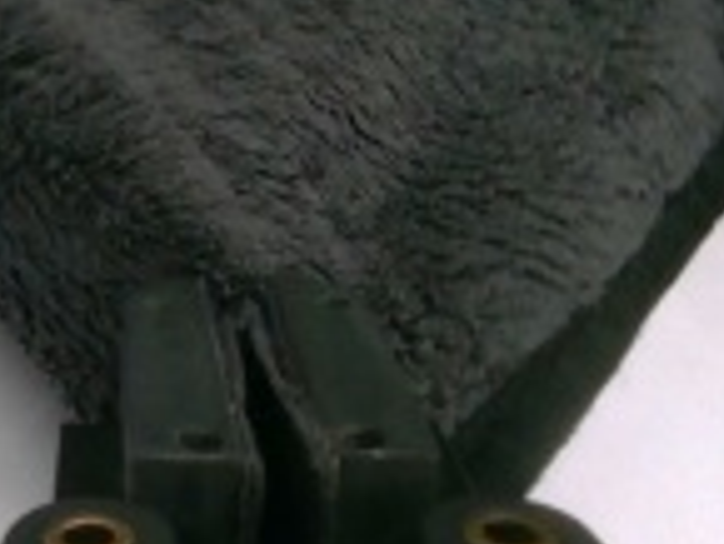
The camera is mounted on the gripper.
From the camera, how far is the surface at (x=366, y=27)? Around 165 mm.
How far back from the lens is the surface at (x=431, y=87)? Its depth is about 169 mm.
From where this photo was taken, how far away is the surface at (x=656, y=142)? About 186 mm.
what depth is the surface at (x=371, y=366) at Estimated at 90 mm.
